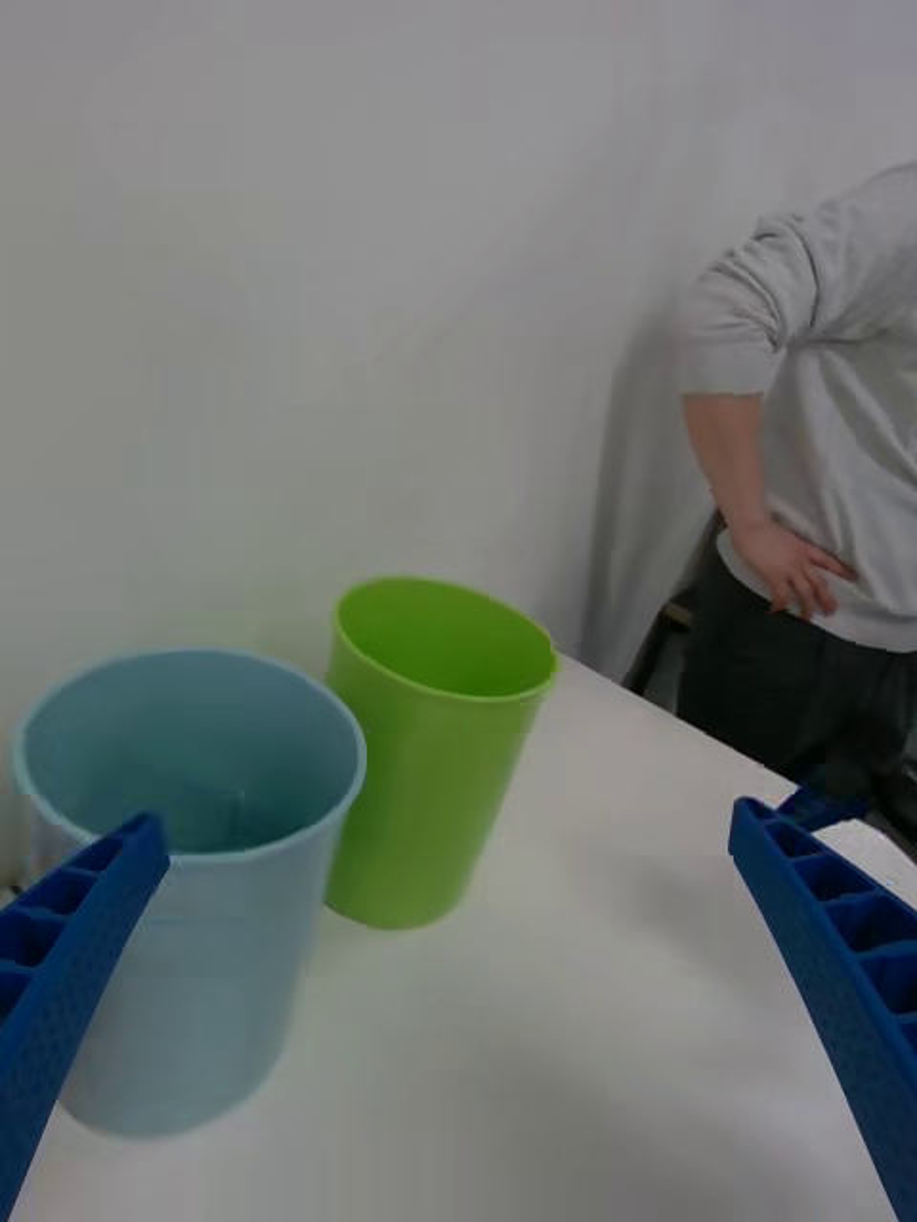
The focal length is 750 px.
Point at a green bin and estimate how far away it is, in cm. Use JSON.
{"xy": [444, 701], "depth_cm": 46.3}
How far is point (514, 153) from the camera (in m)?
0.624
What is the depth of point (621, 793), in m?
0.794
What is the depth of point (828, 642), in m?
1.038
